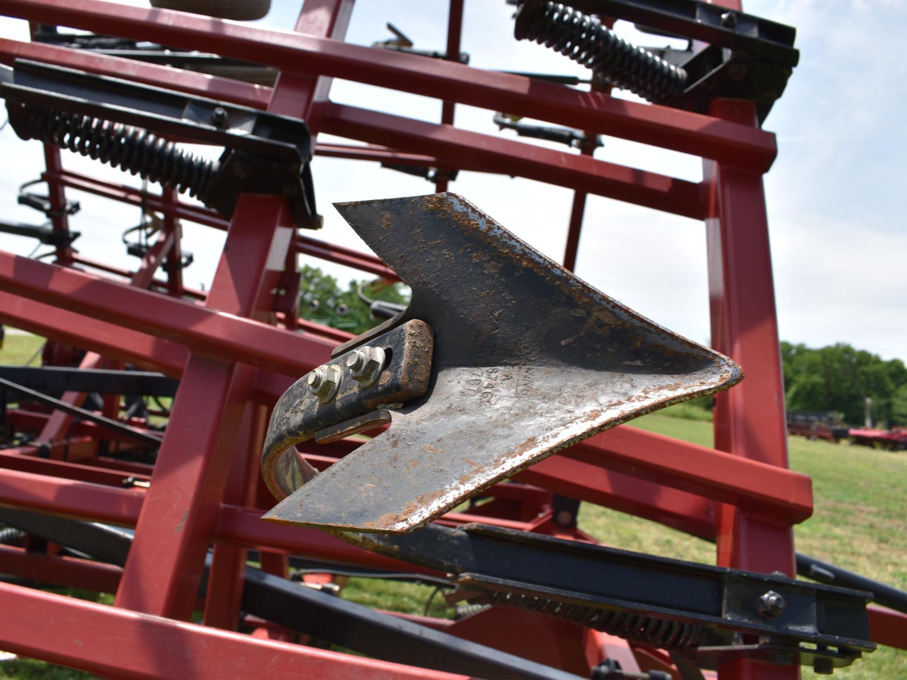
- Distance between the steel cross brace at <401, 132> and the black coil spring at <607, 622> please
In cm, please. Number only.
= 71.7
